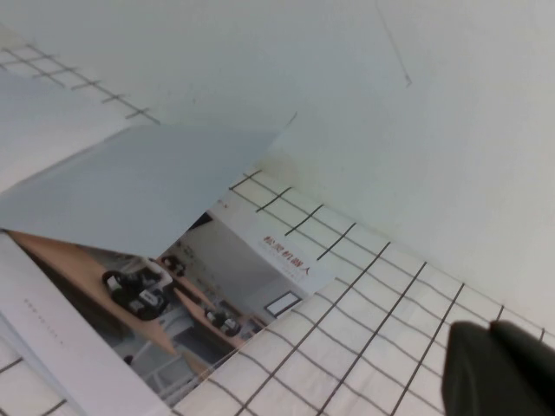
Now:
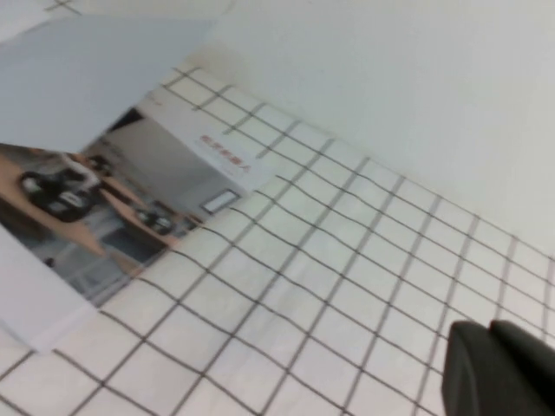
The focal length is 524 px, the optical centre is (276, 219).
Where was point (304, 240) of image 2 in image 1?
[365, 347]
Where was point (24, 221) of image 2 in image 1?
[106, 319]
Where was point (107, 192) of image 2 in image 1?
[179, 292]
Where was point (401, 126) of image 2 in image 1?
[459, 234]
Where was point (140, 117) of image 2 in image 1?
[210, 219]
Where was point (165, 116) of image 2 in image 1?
[232, 218]
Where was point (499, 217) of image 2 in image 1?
out of view
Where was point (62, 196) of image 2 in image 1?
[140, 295]
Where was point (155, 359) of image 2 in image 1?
out of view
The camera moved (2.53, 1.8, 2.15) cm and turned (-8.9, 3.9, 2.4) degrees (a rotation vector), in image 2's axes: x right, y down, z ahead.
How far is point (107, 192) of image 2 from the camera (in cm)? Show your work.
Match in image 1: (179, 292)
Lens distortion: small
Without the rotation = (179, 292) rotated by (8.9, -3.9, -2.4) degrees = (144, 215)
Disparity in x = 144 - 107 = 37 px
Pixels from centre = 144 - 276 = -132 px
Depth = (focal length × move right - pixels from centre × move ahead) / disparity = (524 × 2.53 - (-132) × 2.15) / 37 = (1325.72 - (-283.8)) / 37 = 1609.52 / 37 = 43.5 cm
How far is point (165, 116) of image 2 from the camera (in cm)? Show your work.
Match in image 1: (232, 218)
Lens distortion: small
Without the rotation = (232, 218) rotated by (8.9, -3.9, -2.4) degrees = (193, 138)
Disparity in x = 193 - 165 = 28 px
Pixels from centre = 193 - 276 = -83 px
Depth = (focal length × move right - pixels from centre × move ahead) / disparity = (524 × 2.53 - (-83) × 2.15) / 28 = (1325.72 - (-178.45)) / 28 = 1504.17 / 28 = 53.7 cm
